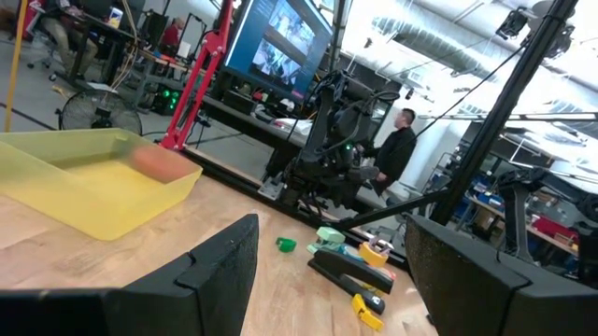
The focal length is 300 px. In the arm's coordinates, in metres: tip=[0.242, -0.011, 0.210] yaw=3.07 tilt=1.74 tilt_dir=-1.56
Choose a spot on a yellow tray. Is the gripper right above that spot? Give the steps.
Yellow tray: pixel (63, 189)
Where the gripper would land: below the picture
Error right in the picture ≈ -0.250 m
Error up in the picture ≈ 0.249 m
Picture right, in the arm's axes = (cos(yaw), sin(yaw)) = (cos(3.07), sin(3.07)) = (-0.997, 0.072)
Picture up, in the arm's axes = (-sin(yaw), cos(yaw)) = (-0.072, -0.997)
Move = error right × picture right + error up × picture up = -0.250 × (-0.997, 0.072) + 0.249 × (-0.072, -0.997) = (0.231, -0.266) m
Goal = tip + move = (0.242, -0.011) + (0.231, -0.266) = (0.473, -0.277) m
Length of the move = √(0.231² + (-0.266)²) = 0.352 m
Lined up (within 0.02 m)? 0.352 ≥ 0.02, so no
